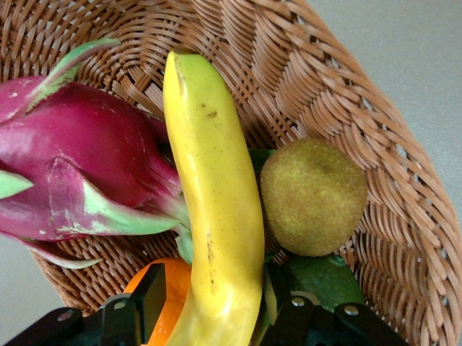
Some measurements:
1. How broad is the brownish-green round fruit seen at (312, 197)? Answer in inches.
2.0 inches
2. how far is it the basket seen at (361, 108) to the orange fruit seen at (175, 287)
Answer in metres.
0.145 metres
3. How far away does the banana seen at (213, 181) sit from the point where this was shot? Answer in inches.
5.1 inches
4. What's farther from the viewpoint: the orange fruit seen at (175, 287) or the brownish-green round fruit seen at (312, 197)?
the orange fruit
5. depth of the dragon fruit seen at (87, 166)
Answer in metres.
0.137 metres
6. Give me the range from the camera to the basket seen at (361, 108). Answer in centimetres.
12.1 centimetres
